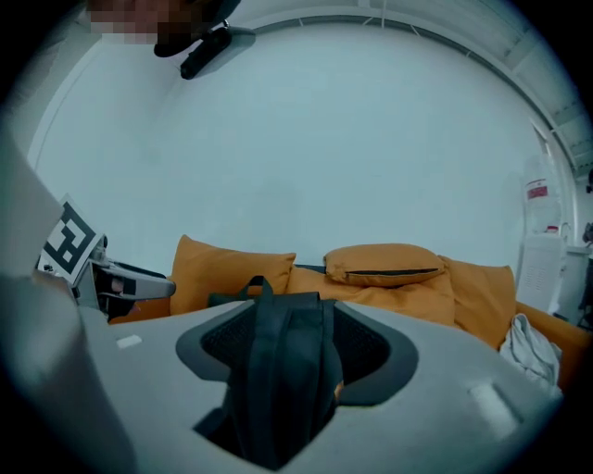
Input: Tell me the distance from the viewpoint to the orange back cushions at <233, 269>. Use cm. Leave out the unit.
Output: 38.4
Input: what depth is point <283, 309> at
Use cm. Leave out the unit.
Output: 23.9
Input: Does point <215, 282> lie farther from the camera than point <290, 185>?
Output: No
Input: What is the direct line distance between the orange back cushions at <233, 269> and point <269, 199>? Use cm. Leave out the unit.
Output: 31.2
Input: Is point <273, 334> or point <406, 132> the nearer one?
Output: point <273, 334>
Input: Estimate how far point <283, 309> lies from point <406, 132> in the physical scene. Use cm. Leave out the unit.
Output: 76.6
